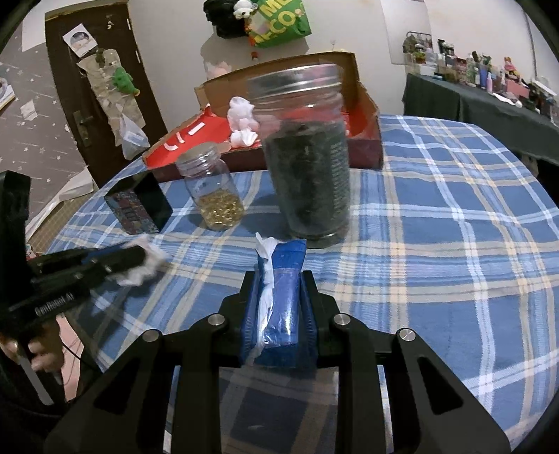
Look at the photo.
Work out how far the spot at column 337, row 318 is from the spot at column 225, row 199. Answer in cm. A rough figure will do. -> Around 15 centimeters.
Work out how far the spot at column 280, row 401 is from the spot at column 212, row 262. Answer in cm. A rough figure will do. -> Around 13 centimeters.
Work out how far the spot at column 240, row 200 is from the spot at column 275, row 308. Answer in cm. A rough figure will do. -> Around 14 centimeters.
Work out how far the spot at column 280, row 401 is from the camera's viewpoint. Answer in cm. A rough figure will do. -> Around 9 centimeters.
